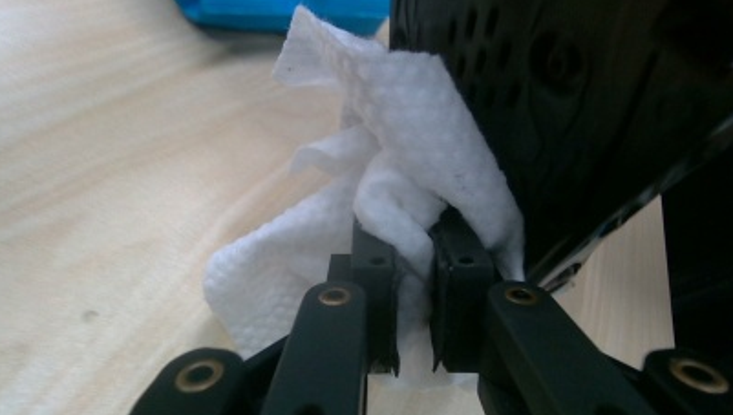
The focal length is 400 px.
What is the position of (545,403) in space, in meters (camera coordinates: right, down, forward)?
(0.023, 0.025, 0.050)

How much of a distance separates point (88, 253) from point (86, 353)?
2.9 cm

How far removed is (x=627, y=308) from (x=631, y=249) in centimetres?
5.6

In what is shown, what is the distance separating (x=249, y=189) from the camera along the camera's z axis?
15.5 cm

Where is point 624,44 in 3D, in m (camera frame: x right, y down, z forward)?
(0.040, -0.025, 0.061)

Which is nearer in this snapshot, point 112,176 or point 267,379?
point 267,379

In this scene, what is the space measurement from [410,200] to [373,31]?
0.596 ft

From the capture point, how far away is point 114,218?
0.126 metres

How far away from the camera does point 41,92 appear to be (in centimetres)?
13.7

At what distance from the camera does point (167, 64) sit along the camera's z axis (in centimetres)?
16.8

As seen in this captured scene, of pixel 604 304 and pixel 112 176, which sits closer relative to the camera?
pixel 112 176

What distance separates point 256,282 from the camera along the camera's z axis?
10.5 cm

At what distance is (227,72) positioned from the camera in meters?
0.182

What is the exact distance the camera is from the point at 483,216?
87 millimetres

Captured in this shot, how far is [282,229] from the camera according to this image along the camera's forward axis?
0.327 feet

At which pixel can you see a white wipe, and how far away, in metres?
(419,143), 0.084 metres

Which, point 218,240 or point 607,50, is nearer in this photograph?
point 607,50

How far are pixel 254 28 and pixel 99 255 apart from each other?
0.131 meters
